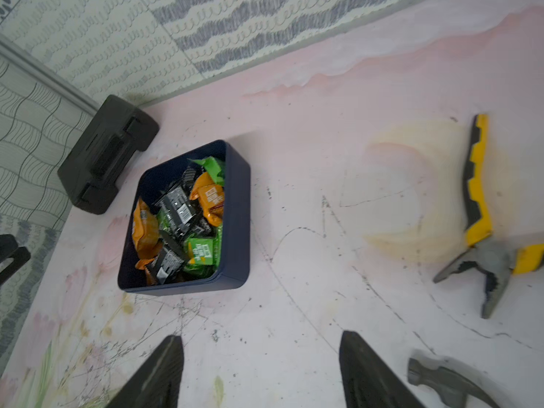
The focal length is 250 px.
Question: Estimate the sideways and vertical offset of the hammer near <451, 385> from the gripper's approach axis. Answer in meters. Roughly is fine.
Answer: right by 0.14 meters; down by 0.11 meters

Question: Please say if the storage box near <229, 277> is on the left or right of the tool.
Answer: left

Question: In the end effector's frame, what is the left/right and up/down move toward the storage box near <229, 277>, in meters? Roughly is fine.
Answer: left by 0.04 meters; down by 0.11 meters

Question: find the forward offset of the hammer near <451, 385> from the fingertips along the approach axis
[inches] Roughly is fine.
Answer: 2 inches

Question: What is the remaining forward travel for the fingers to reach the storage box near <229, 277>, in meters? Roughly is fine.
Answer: 0.16 meters

